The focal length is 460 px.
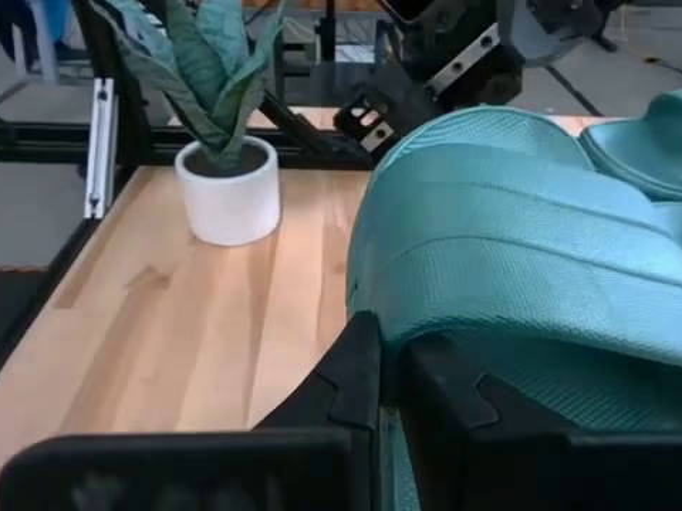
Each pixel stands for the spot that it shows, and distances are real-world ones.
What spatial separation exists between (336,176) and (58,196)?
0.318 m

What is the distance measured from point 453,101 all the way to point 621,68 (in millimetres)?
3932

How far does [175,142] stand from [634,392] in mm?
587

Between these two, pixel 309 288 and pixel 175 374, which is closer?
pixel 175 374

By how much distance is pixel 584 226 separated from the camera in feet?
0.379

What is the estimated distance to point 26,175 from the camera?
0.564 meters

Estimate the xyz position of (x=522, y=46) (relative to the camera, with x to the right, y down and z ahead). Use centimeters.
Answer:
(9.6, -11.1, 23.9)

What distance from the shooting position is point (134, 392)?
336 millimetres

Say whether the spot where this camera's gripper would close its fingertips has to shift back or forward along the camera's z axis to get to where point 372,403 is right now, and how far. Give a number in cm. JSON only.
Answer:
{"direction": "back", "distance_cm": 4.3}

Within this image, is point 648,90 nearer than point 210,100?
No

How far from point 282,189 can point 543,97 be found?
2910mm

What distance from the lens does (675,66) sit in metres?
3.310

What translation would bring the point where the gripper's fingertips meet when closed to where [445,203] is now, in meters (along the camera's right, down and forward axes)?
(0.014, -0.031, 0.010)

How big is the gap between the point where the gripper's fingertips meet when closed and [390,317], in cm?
1.3

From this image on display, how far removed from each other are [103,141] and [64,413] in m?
0.305

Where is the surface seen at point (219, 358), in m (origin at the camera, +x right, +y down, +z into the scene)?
(-0.093, 0.079, 0.360)

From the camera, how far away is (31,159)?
1.918 feet

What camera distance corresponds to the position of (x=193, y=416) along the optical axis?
323 millimetres

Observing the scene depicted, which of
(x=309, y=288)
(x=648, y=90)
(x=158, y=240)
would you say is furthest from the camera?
(x=648, y=90)

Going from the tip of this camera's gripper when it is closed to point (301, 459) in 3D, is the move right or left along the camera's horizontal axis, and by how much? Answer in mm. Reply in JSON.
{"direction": "left", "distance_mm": 17}

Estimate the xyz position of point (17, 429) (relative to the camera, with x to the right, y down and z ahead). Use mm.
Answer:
(-216, 116, 313)

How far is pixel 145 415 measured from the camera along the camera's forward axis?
32.3 centimetres

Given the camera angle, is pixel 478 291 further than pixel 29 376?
No

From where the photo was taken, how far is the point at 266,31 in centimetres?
35.5

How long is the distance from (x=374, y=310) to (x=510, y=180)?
0.055 metres

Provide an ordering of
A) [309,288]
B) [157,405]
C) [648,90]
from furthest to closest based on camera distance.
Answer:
[648,90] → [309,288] → [157,405]

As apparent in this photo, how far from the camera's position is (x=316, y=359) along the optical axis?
36.2cm
